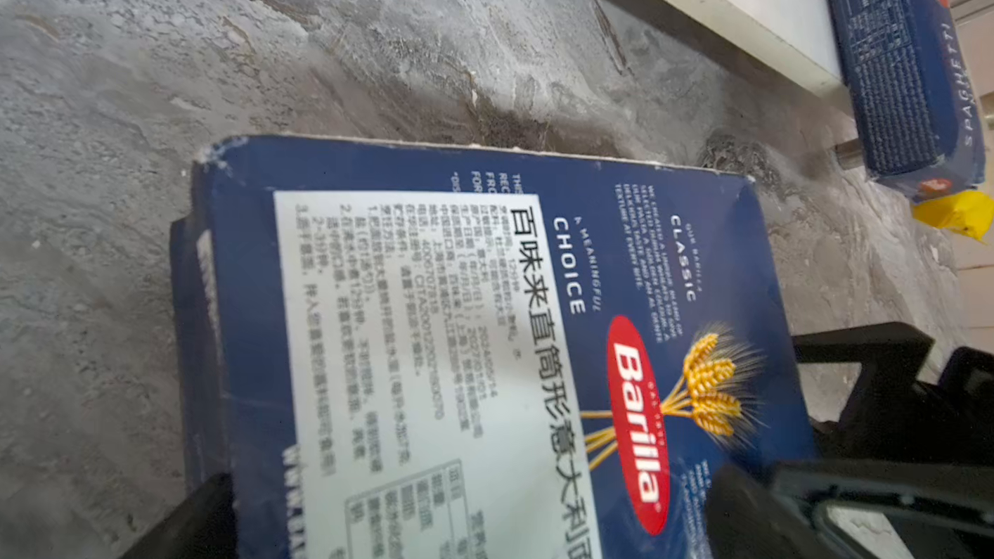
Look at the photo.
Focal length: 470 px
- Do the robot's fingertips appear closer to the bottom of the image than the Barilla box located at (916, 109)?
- yes
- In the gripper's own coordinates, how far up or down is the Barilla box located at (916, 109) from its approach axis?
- 2.6 cm up
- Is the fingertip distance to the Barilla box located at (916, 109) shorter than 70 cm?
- yes
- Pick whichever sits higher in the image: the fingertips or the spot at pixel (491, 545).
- the fingertips
